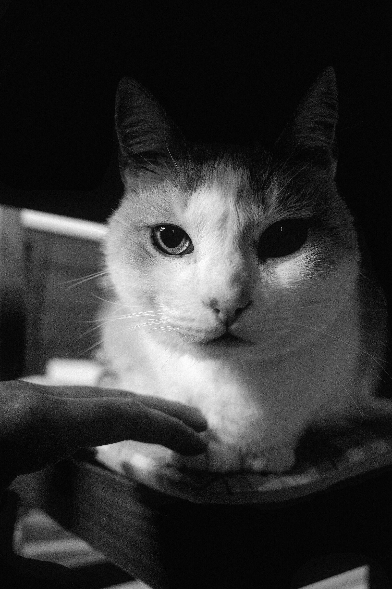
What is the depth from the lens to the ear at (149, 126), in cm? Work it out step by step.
Edges: (126, 77), (137, 185)
Real size across the line of sight ~ 6.8 cm
Size in pixels = sqrt((137 - 126)**2 + (185 - 77)**2) = 109 px
Focal length ~ 460 px
Distance from the camera = focal length * real size / size in pixels = 460 * 6.8 / 109 = 28.7 cm
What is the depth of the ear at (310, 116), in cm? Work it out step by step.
Edges: (331, 67), (292, 161)
Real size across the line of sight ~ 6.3 cm
Size in pixels = sqrt((331 - 292)**2 + (161 - 67)**2) = 102 px
Distance from the camera = focal length * real size / size in pixels = 460 * 6.3 / 102 = 28.4 cm
